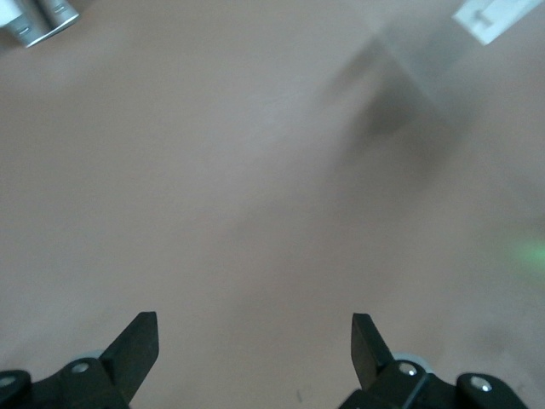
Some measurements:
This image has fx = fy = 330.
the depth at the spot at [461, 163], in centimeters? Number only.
64.9
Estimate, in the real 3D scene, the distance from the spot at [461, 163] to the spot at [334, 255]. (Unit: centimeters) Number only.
33.1
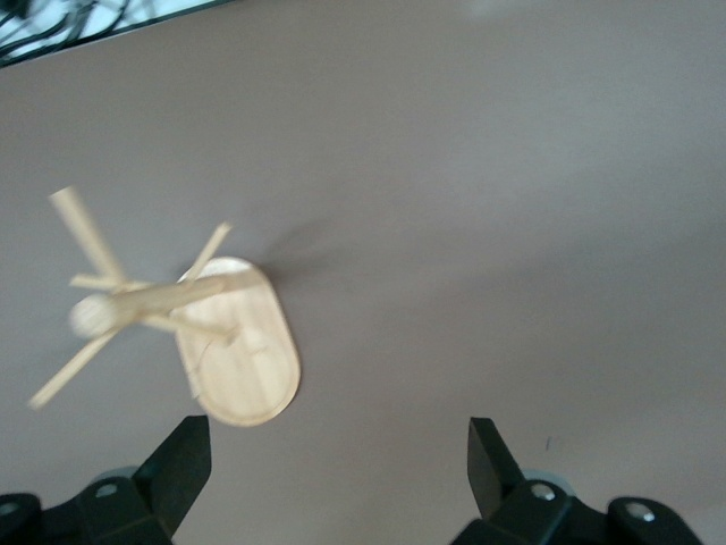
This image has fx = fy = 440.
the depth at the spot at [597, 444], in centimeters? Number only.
61.1
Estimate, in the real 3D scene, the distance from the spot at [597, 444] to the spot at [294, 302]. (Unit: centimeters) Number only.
46.5
